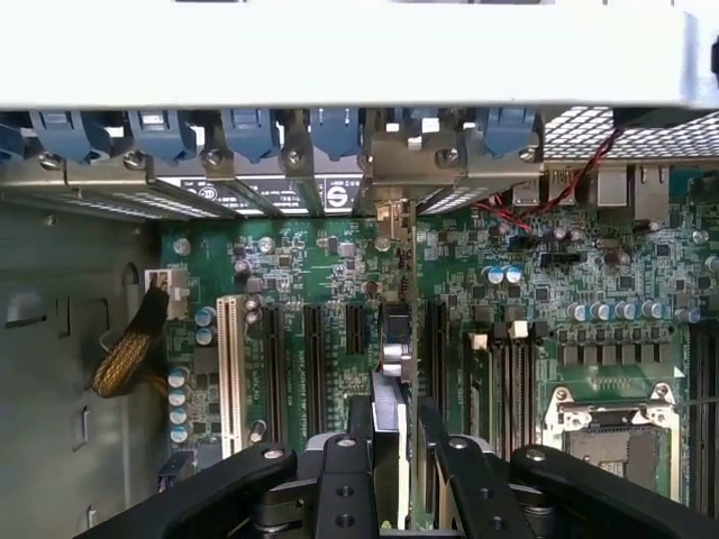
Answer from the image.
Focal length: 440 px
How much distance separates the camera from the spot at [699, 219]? 233 millimetres
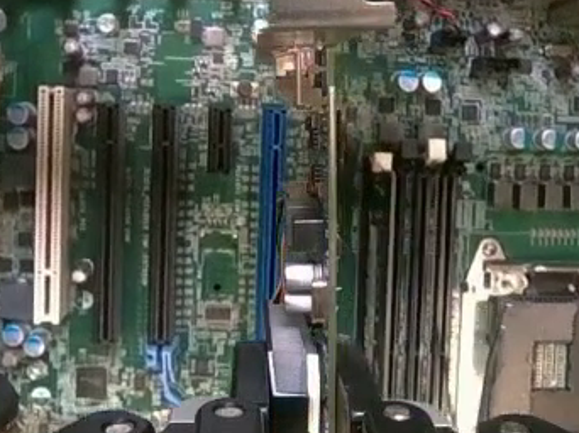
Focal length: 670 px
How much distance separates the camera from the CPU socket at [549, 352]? 279 millimetres
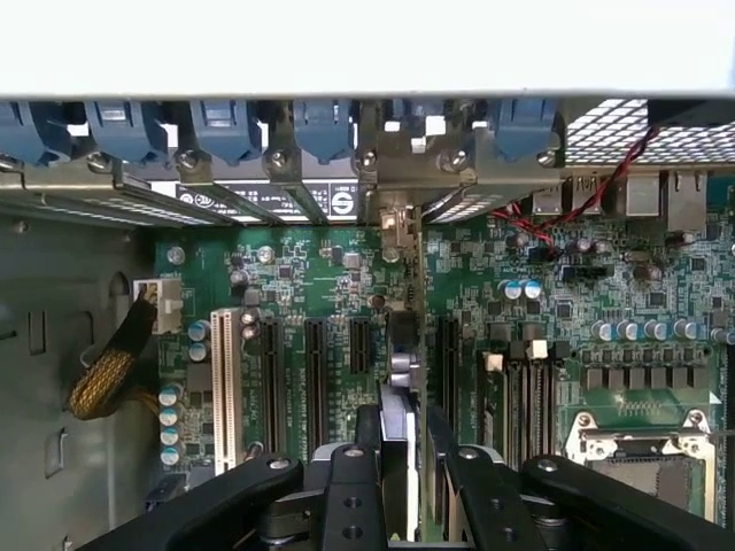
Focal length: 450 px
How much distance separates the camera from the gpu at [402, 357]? 150 millimetres
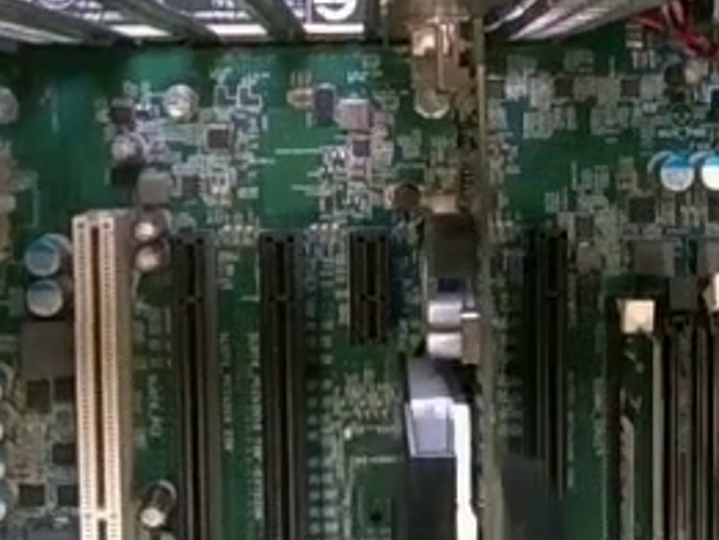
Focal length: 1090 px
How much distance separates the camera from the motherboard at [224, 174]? 253 millimetres
